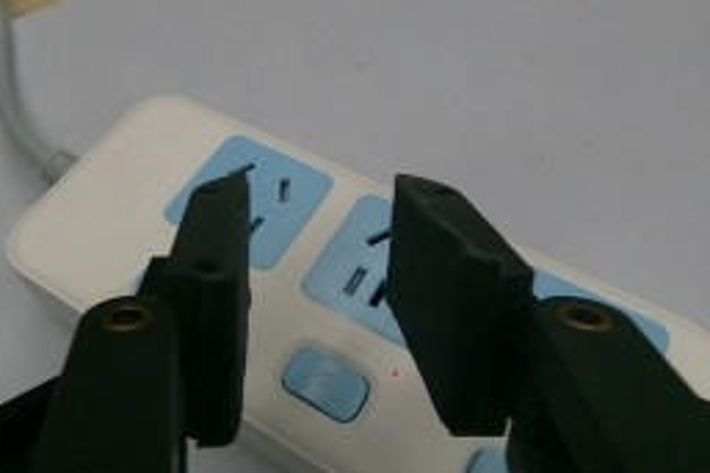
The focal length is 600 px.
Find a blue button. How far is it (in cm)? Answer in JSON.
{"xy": [321, 380], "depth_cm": 12.9}
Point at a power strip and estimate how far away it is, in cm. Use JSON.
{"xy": [338, 419], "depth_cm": 12.4}
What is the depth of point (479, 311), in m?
0.080
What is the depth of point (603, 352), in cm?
6.7
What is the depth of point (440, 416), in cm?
8.7
